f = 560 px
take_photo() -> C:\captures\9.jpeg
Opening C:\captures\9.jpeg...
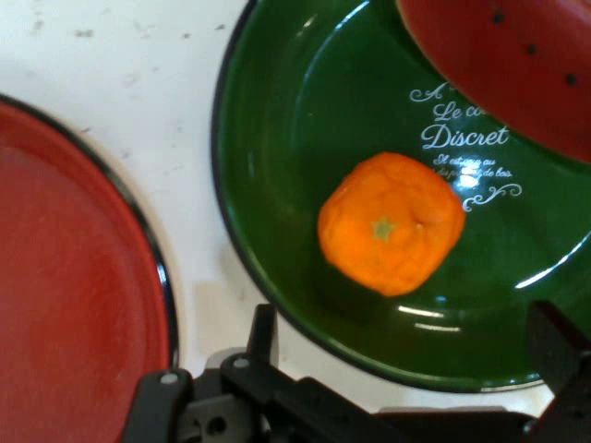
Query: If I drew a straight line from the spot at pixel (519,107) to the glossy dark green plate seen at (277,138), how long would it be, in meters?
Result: 0.109
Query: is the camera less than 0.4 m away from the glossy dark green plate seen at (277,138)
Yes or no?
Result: yes
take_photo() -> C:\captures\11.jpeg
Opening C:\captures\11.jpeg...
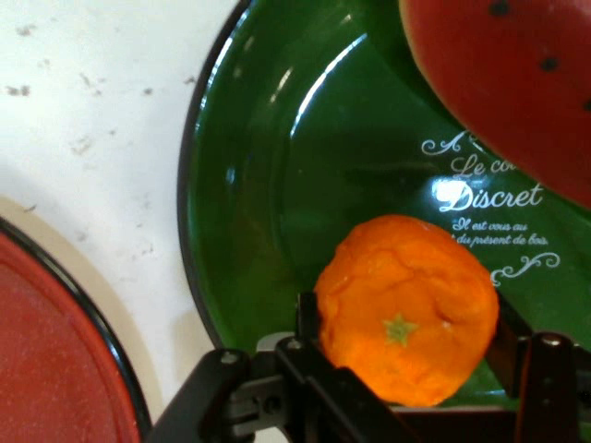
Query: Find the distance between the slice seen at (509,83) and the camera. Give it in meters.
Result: 0.174
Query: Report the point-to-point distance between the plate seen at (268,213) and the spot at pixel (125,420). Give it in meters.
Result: 0.092
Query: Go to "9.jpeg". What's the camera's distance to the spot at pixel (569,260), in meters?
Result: 0.264
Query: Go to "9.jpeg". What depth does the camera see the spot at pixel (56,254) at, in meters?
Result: 0.294
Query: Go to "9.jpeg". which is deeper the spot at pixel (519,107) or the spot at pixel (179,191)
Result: spot at pixel (179,191)
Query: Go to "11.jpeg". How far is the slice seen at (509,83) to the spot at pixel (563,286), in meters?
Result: 0.090
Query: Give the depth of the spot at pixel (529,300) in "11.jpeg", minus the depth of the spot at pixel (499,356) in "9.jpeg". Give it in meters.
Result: -0.035
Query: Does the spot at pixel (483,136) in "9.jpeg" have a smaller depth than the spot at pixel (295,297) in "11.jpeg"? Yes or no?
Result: no
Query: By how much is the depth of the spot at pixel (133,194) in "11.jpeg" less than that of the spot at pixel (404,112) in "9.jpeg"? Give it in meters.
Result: 0.038
